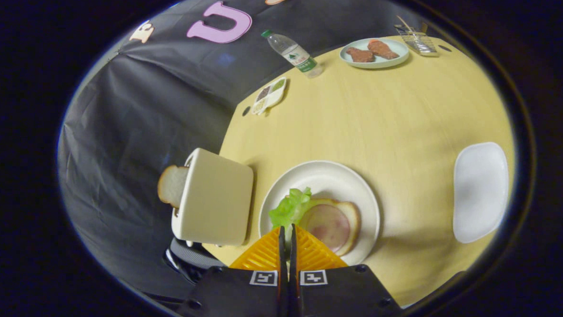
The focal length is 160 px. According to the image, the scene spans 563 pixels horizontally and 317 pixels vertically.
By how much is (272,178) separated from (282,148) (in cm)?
8.5

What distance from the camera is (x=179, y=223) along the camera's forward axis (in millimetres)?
214

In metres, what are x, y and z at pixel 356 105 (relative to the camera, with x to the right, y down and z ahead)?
(0.145, -0.124, 0.268)

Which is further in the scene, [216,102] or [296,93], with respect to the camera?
[216,102]

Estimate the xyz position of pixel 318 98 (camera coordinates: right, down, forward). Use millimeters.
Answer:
(89, -174, 358)

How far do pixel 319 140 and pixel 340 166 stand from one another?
0.344 feet

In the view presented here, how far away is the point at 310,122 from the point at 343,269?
0.323 metres

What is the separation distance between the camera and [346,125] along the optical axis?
0.265 m

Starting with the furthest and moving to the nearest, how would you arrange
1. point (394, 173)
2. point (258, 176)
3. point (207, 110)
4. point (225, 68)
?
1. point (207, 110)
2. point (225, 68)
3. point (258, 176)
4. point (394, 173)

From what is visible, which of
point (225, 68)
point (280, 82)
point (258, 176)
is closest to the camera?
point (258, 176)

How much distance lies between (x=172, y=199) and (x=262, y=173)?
22.2 cm

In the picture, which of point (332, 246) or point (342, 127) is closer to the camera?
point (332, 246)

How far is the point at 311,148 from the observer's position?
11.77 inches

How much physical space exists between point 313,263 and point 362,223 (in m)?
0.119

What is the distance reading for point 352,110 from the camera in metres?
0.269

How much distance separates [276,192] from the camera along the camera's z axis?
277 mm

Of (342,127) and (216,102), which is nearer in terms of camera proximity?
(342,127)

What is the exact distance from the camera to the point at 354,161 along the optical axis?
0.225 meters

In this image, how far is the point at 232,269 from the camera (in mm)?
62

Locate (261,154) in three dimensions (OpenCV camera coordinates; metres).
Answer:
(-0.054, -0.013, 0.416)

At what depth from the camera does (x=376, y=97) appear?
9.48 inches

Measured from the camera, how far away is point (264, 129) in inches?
18.35

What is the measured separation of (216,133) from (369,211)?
91.6cm
